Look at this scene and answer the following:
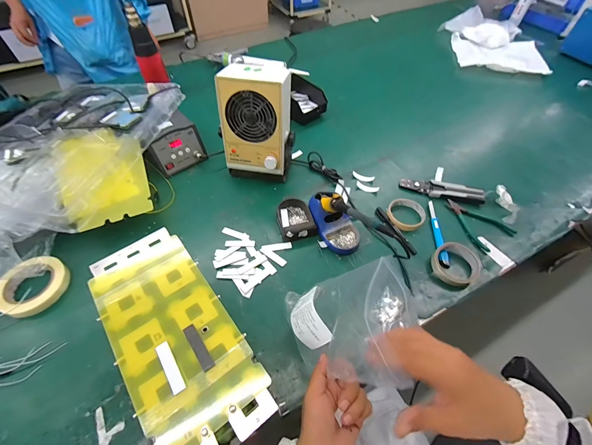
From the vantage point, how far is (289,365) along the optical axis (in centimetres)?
47.9

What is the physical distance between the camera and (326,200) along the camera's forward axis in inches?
23.57

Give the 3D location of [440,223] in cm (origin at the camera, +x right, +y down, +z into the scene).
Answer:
(32.7, 0.3, 65.0)

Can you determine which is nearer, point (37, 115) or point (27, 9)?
point (37, 115)

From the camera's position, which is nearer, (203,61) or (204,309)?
(204,309)

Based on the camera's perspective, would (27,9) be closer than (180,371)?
No

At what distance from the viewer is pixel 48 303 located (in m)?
0.544

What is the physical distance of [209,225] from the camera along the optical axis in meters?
0.654

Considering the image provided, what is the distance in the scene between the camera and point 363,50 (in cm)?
117.5

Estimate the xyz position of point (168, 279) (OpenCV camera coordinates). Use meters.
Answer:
(-0.187, 0.084, 0.422)

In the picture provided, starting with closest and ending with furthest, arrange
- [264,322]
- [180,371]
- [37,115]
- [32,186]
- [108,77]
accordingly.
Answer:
[180,371], [264,322], [32,186], [37,115], [108,77]

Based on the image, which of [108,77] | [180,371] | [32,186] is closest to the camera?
[180,371]

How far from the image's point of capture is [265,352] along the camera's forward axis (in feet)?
1.620

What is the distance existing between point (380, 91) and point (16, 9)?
1351mm

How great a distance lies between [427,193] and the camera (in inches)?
27.75

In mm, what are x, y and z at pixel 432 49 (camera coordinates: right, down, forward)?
(547, -693, 1154)

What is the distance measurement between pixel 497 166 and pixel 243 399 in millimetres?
818

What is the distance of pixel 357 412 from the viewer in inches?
14.83

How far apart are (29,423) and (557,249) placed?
5.647ft

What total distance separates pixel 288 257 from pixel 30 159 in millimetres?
588

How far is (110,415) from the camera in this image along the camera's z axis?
1.425 feet

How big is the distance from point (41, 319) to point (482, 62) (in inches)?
58.83

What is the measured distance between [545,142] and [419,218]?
1.572ft
